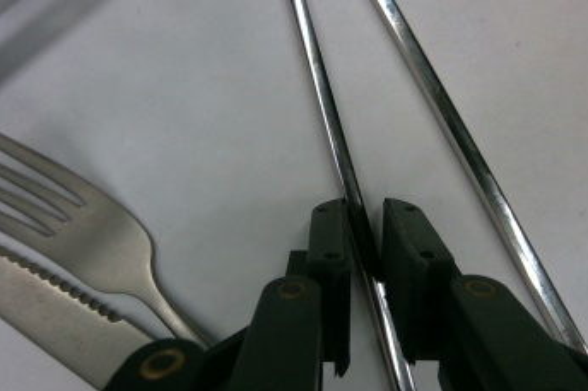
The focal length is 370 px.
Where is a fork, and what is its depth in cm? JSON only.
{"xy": [89, 236], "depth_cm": 10.2}
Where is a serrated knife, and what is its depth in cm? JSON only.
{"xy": [77, 330], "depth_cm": 10.4}
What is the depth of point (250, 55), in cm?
10.2
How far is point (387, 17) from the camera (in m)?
0.105
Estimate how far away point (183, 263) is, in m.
0.106
